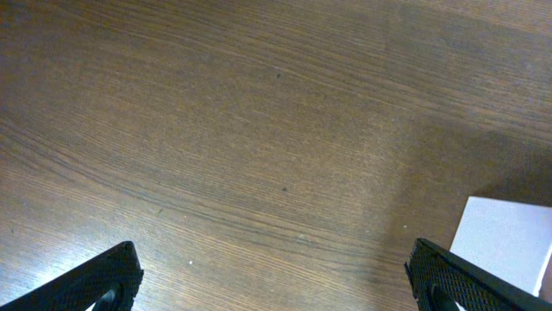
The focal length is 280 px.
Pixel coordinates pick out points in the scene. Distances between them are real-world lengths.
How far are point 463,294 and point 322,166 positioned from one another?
0.685 ft

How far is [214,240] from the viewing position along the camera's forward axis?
0.278 meters

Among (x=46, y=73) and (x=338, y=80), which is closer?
(x=338, y=80)

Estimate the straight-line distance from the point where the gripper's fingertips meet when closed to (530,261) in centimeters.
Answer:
18.6

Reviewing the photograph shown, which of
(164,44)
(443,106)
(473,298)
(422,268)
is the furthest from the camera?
(164,44)

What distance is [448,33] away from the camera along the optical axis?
0.276m

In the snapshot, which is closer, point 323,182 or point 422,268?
point 422,268

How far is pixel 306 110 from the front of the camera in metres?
0.280

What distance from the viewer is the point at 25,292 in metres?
0.288

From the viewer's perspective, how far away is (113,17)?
0.986 feet

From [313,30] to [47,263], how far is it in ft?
1.201

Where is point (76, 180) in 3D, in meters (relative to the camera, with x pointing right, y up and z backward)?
(-0.211, -0.025, -0.292)

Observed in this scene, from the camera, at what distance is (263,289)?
0.272 meters

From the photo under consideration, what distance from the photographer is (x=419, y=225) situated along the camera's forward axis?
10.48 inches

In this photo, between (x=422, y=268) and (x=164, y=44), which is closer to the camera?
(x=422, y=268)

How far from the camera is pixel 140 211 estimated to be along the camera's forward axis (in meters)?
0.285

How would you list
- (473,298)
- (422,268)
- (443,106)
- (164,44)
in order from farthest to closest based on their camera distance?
(164,44)
(443,106)
(422,268)
(473,298)

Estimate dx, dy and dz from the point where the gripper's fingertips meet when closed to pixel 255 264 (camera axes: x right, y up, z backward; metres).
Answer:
(-0.020, -0.073, -0.179)

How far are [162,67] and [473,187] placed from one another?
1.092 feet

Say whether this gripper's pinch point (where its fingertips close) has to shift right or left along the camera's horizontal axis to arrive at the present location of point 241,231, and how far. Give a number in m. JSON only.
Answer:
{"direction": "left", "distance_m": 0.033}

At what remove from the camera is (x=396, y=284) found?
10.41 inches

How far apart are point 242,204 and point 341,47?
187 mm

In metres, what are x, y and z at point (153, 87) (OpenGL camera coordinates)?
(-0.129, 0.071, -0.292)

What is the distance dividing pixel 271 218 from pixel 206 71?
164mm

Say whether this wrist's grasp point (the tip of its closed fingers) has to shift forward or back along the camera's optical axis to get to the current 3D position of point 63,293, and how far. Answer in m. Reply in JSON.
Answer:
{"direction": "back", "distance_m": 0.032}

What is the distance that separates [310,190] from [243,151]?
7.7 cm

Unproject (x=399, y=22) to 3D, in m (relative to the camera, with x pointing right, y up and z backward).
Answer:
(0.124, 0.134, -0.280)
